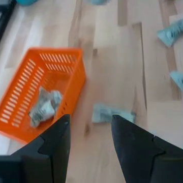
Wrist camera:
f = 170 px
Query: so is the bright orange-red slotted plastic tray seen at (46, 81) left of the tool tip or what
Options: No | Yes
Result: Yes
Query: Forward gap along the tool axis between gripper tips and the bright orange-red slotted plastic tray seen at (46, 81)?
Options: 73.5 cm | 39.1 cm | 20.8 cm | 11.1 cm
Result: 20.8 cm
